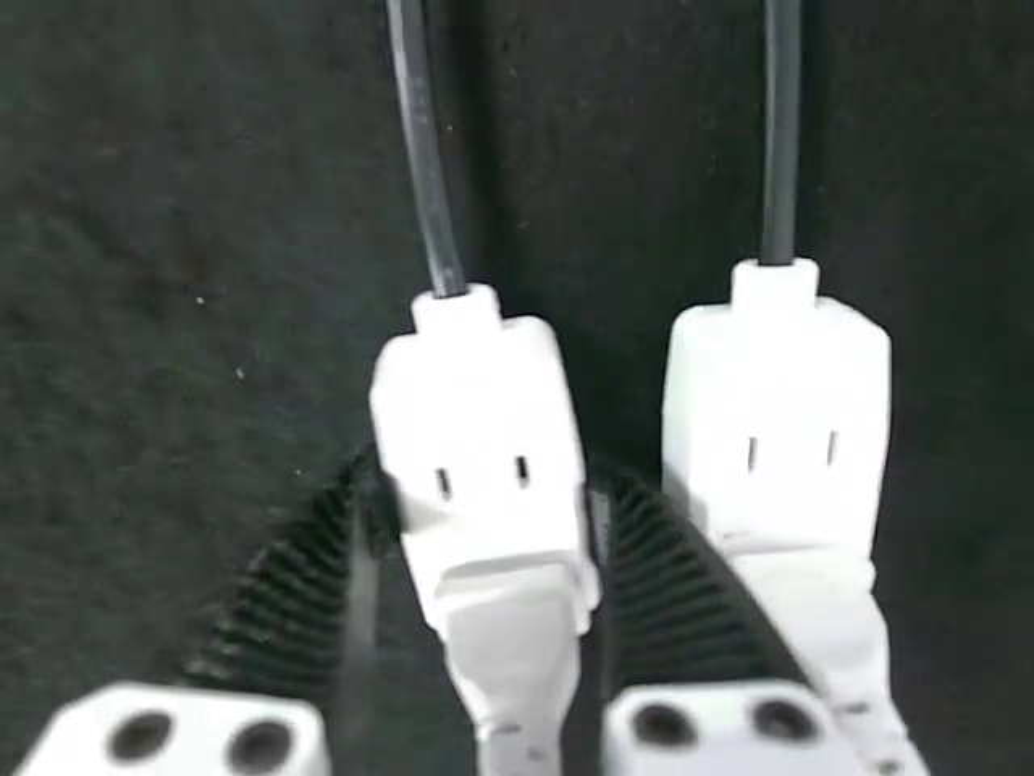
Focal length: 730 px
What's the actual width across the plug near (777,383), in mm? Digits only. 33
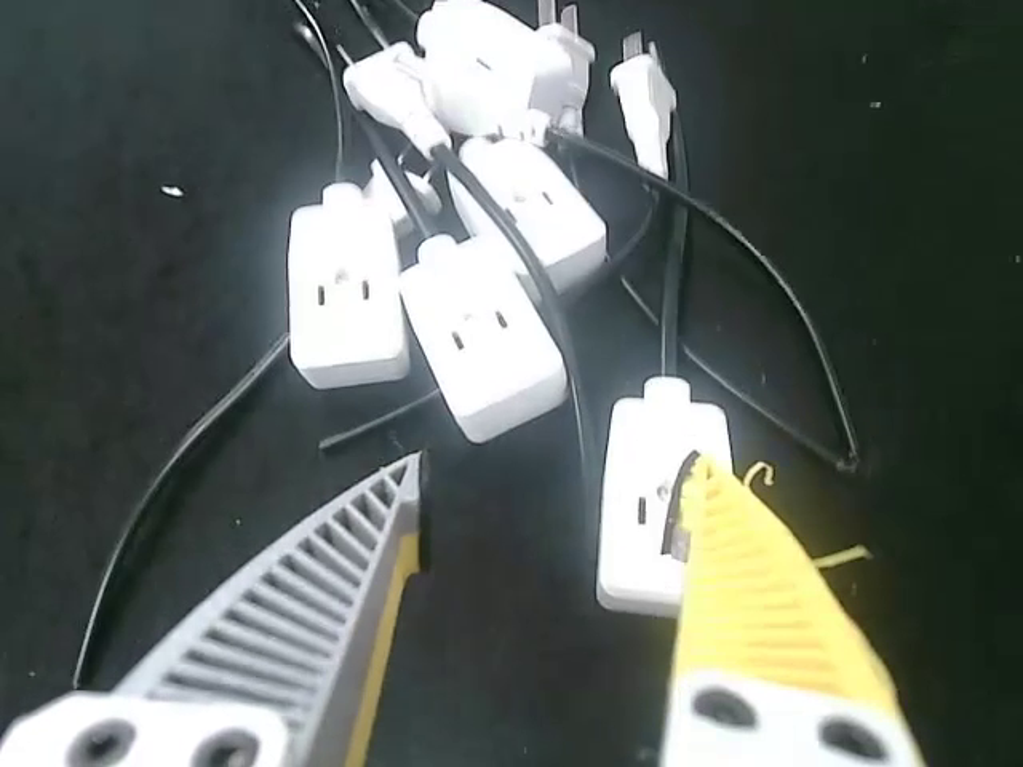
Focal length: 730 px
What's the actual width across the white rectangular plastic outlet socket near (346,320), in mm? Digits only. 29
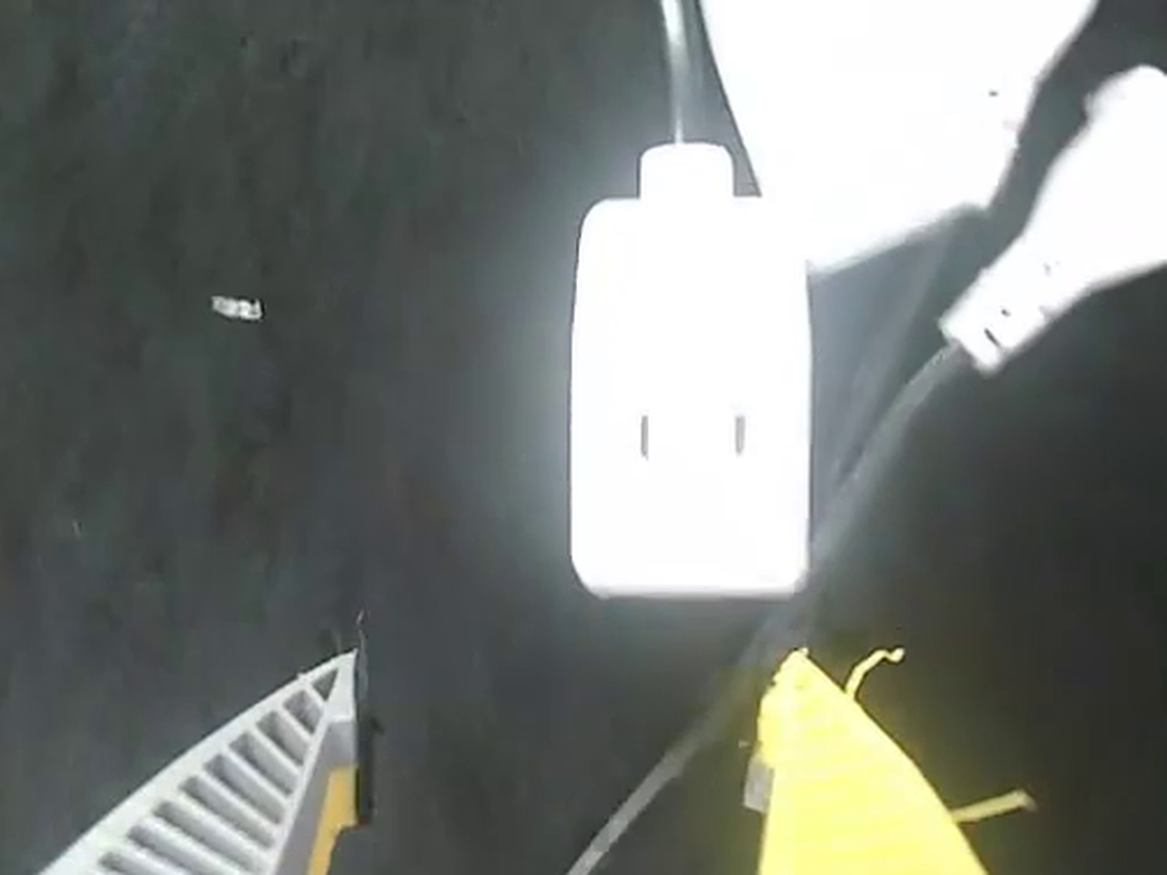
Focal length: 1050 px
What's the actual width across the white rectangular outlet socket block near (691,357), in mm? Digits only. 31
